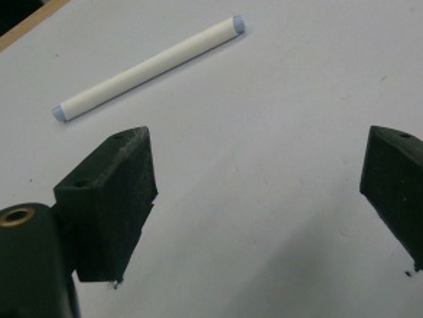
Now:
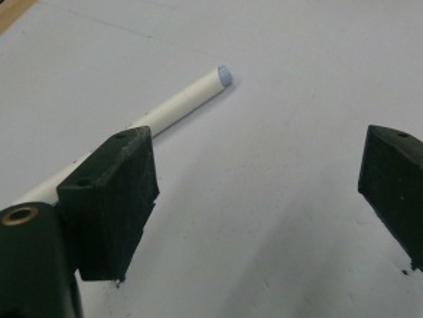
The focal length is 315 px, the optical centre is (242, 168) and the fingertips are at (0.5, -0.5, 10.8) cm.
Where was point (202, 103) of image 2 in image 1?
[217, 45]
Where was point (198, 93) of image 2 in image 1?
[215, 34]
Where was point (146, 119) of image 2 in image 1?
[167, 51]
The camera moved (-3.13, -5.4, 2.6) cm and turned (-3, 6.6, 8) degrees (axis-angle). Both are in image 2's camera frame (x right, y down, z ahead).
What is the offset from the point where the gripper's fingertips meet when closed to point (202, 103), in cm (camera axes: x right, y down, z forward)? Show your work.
In image 1: (217, 45)
Lens distortion: small
Without the rotation = (217, 45) rotated by (3, -6.6, -8) degrees = (160, 31)
Shift in y = 31 - 103 = -72 px
Pixels from centre = 31 - 168 = -137 px
Depth = (focal length * move down - pixels from centre * move ahead) / shift = (315 * (-5.4) - (-137) * 2.6) / (-72) = (-1701 - (-356.2)) / (-72) = -1344.8 / (-72) = 18.7 cm
Right of the camera = (x - centre x) * depth / focal length = (202 - 242) * 18.7 / 315 = -2.4 cm
Down from the camera = (y - centre y) * depth / focal length = (103 - 168) * 18.7 / 315 = -3.9 cm
Offset = (right, down, depth) - fingertips = (-2.4, -3.9, 18.7) - (0.5, -0.5, 10.8) = (-2.9, -3.4, 7.9) cm
Would the fingertips close on that exact spot? no
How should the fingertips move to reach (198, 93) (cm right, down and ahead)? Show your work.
In image 1: (215, 34)
Lens distortion: small
Without the rotation = (215, 34) rotated by (3, -6.6, -8) degrees = (156, 19)
Shift in y = 19 - 93 = -74 px
Pixels from centre = 19 - 168 = -149 px
Depth = (focal length * move down - pixels from centre * move ahead) / shift = (315 * (-5.4) - (-149) * 2.6) / (-74) = (-1701 - (-387.4)) / (-74) = -1313.6 / (-74) = 17.8 cm
Right of the camera = (x - centre x) * depth / focal length = (198 - 242) * 17.8 / 315 = -2.5 cm
Down from the camera = (y - centre y) * depth / focal length = (93 - 168) * 17.8 / 315 = -4.2 cm
Offset = (right, down, depth) - fingertips = (-2.5, -4.2, 17.8) - (0.5, -0.5, 10.8) = (-3.0, -3.7, 7.0) cm
Would the fingertips close on that exact spot? no
